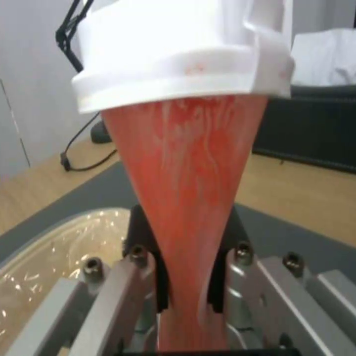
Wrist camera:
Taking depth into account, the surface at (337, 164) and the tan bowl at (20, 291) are 48.1 centimeters apart.
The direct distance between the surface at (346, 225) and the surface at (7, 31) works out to 118.4 centimeters.
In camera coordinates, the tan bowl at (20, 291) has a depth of 23.9 centimeters.
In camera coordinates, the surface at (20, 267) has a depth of 24.7 centimeters.
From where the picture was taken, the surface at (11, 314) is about 22.7 centimeters away.
